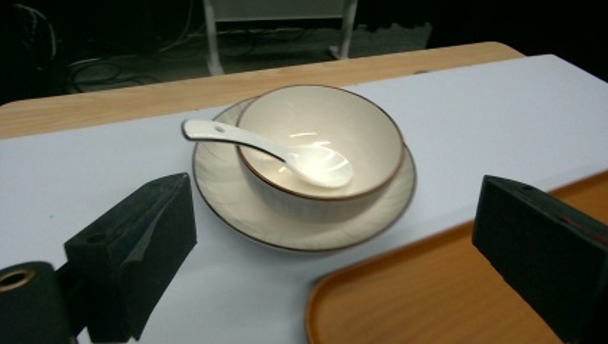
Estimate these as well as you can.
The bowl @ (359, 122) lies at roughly 9.8 inches from the camera.
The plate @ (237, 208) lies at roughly 9.3 inches from the camera.
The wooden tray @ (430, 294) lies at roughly 8.4 inches from the camera.
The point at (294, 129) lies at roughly 10.0 inches from the camera.
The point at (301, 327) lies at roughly 7.7 inches from the camera.
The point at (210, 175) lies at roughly 9.6 inches from the camera.
